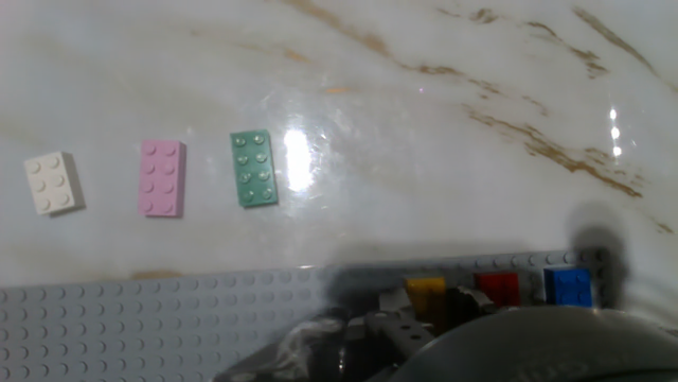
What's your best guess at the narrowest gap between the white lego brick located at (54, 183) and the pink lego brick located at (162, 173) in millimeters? 24
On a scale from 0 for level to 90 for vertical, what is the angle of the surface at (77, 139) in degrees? 0
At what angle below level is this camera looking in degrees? 86
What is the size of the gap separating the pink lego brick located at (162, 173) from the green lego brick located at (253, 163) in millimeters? 20
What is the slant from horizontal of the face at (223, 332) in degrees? 1
